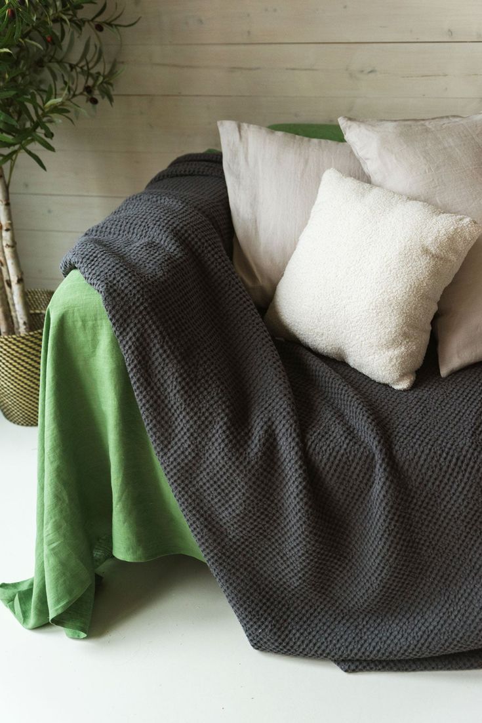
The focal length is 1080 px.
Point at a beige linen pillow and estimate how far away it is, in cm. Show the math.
Position in the image: (274, 196)
Edge pixels: (254, 300), (287, 134)
Span in the image = √((287 - 254)² + (300 - 134)²) = 169 px
Physical span ≈ 43.0 cm
Distance from the camera = focal length · physical span / span in the image = 1080 · 43.0 / 169 = 274.8 cm
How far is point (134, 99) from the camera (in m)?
3.329
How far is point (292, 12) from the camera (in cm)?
311.7
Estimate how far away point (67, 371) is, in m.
2.436
